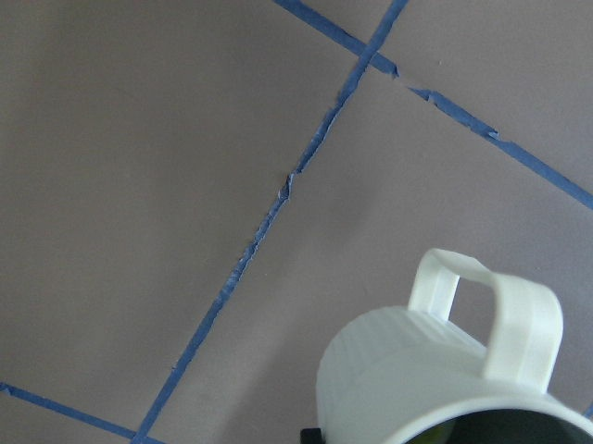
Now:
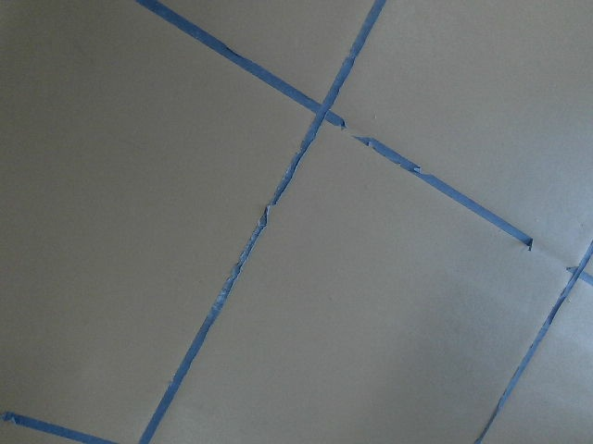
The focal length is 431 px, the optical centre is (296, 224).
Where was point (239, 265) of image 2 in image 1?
[254, 243]
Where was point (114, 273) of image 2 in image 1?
[109, 244]
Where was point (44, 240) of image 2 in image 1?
[31, 201]
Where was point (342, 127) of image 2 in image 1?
[393, 75]
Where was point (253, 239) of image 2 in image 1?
[272, 214]
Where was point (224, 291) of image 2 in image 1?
[235, 273]
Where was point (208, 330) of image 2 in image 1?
[216, 316]
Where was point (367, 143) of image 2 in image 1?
[426, 98]
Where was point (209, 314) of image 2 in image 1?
[218, 298]
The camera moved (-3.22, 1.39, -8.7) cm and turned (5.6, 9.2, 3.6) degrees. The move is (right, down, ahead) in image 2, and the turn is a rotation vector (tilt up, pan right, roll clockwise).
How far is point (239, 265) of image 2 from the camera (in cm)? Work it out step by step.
In image 1: (254, 243)
Lens distortion: small
With the camera's turn undone = (254, 243) rotated by (-5.6, -9.2, -3.6) degrees = (184, 292)
Parallax in x = 184 - 239 = -55 px
Pixels from centre = 184 - 296 = -112 px
Depth = (focal length × move right - pixels from centre × move ahead) / parallax = (431 × (-3.22) - (-112) × (-8.7)) / (-55) = (-1387.82 - 974.4) / (-55) = -2362.22 / (-55) = 42.9 cm
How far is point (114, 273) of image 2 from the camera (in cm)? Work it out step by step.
In image 1: (109, 244)
Lens distortion: small
With the camera's turn undone = (109, 244) rotated by (-5.6, -9.2, -3.6) degrees = (20, 306)
Parallax in x = 20 - 114 = -94 px
Pixels from centre = 20 - 296 = -276 px
Depth = (focal length × move right - pixels from centre × move ahead) / parallax = (431 × (-3.22) - (-276) × (-8.7)) / (-94) = (-1387.82 - 2401.2) / (-94) = -3789.02 / (-94) = 40.3 cm
